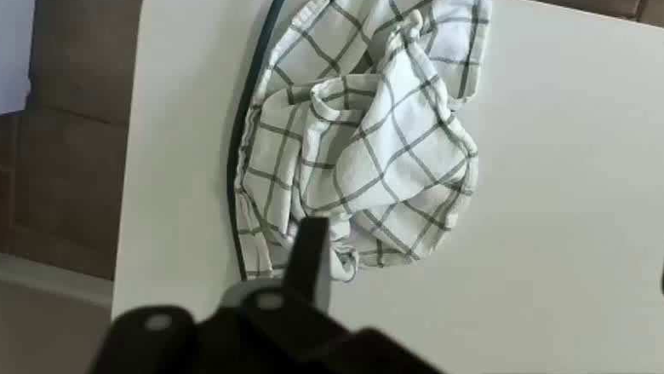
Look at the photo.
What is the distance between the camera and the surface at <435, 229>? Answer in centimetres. 54.6 centimetres
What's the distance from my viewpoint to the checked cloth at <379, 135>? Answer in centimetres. 48.3 centimetres
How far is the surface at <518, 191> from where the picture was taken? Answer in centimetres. 52.9 centimetres
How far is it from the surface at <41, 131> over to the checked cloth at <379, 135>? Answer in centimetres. 125.2 centimetres
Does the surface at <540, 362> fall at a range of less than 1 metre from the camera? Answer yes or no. Yes
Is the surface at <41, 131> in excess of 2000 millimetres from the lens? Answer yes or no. No
